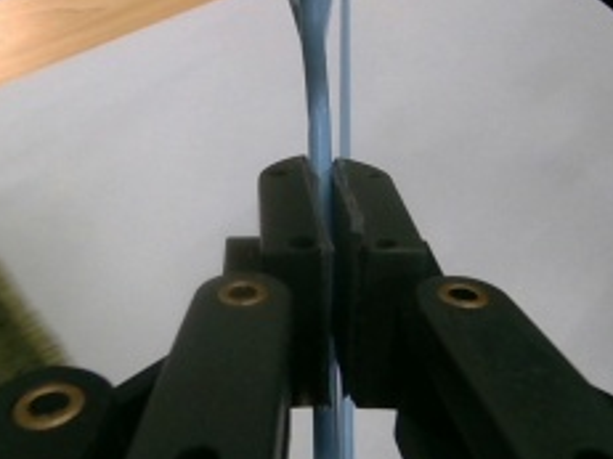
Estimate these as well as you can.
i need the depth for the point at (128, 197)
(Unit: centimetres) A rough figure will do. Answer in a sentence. The distance from the camera to the point at (128, 197) is 35 cm.
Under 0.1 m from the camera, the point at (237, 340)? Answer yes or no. yes
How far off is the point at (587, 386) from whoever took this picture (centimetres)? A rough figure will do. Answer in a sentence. From the lens, the point at (587, 386) is about 6 cm away.
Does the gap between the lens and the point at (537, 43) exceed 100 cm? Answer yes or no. no
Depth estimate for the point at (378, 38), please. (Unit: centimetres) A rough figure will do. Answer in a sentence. Seen from the camera, the point at (378, 38) lies at a depth of 49 cm.
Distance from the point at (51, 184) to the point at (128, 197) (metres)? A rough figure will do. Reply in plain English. Straight-line distance, the point at (128, 197) to the point at (51, 184): 0.05 m.
